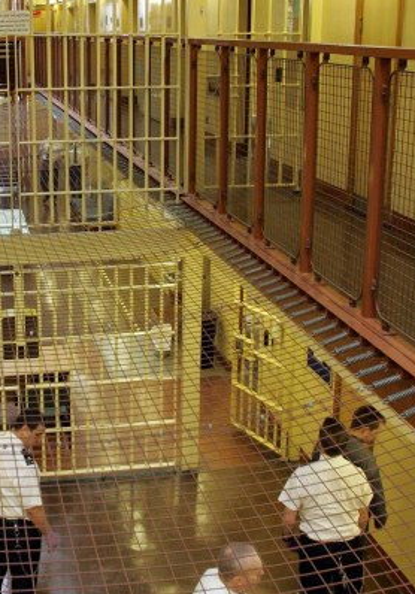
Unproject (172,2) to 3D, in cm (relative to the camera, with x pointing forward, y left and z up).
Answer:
(679, 27, 233)

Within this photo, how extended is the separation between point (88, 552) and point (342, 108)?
341cm

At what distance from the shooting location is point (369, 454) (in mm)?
4327

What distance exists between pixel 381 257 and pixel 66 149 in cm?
329

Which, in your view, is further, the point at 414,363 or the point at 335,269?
the point at 335,269

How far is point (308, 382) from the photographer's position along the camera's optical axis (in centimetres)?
607

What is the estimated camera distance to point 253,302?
4.43 m

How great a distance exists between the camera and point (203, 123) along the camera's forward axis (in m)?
5.75

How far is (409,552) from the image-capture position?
16.5 feet

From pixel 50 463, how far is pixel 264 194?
3.66 m

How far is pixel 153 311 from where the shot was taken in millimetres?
7283

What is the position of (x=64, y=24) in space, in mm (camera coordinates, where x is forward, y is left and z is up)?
(11028, 1839, 3546)

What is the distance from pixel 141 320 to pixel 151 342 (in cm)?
129

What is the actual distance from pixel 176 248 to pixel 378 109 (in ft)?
8.64

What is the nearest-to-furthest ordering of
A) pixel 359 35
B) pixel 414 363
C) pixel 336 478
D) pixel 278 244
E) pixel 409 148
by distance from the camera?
1. pixel 414 363
2. pixel 336 478
3. pixel 278 244
4. pixel 409 148
5. pixel 359 35

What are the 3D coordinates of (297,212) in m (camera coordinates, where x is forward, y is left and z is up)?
(4.70, -0.47, 0.45)

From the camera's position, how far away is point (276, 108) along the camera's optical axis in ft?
15.3

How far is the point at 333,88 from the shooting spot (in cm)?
395

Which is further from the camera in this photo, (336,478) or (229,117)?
(229,117)

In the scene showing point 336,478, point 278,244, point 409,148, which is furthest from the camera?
point 409,148

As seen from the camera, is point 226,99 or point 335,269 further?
point 226,99

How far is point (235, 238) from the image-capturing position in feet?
16.1

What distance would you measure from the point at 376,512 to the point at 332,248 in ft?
4.23
